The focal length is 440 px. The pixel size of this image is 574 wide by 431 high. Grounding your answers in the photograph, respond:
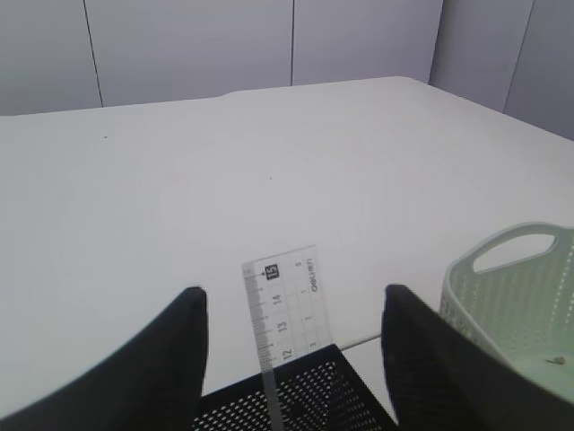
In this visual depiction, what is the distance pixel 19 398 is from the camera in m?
0.266

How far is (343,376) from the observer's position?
0.543 feet

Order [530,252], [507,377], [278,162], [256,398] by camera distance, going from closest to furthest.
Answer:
1. [507,377]
2. [256,398]
3. [530,252]
4. [278,162]

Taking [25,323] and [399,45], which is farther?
[399,45]

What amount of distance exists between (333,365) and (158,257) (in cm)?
25.7

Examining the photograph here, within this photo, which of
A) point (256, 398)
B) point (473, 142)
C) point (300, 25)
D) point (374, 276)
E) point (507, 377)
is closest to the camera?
point (507, 377)

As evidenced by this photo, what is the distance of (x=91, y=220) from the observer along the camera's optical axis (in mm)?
436

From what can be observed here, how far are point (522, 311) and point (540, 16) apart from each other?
805mm

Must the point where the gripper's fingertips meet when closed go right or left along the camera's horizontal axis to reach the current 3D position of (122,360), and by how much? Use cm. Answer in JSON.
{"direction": "left", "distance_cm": 3.3}

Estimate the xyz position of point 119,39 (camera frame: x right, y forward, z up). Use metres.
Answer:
(-0.289, 0.767, 0.277)

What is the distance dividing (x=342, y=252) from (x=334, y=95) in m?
0.494

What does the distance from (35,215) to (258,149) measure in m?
0.278

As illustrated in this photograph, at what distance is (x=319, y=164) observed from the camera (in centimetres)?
56.8

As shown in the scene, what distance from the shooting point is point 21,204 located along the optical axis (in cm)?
45.7

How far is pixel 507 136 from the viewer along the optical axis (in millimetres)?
679

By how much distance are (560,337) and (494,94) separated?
825 millimetres

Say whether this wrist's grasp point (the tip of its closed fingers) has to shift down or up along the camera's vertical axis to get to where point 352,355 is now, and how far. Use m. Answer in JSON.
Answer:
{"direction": "down", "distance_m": 0.074}

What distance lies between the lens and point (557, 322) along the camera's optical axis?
305mm

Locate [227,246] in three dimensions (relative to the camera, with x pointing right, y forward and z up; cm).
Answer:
(-5.5, 40.7, -4.2)

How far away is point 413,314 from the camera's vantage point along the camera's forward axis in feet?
0.326

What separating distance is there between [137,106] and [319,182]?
38.2 centimetres

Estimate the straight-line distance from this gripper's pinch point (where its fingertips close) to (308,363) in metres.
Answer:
0.054

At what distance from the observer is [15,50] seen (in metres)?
0.714

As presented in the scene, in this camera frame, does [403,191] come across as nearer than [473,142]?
Yes

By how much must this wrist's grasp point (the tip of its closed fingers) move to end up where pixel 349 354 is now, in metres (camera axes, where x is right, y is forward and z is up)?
(0.040, 0.184, -0.073)

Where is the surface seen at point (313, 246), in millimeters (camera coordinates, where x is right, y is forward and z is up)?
(24, 411, -43)
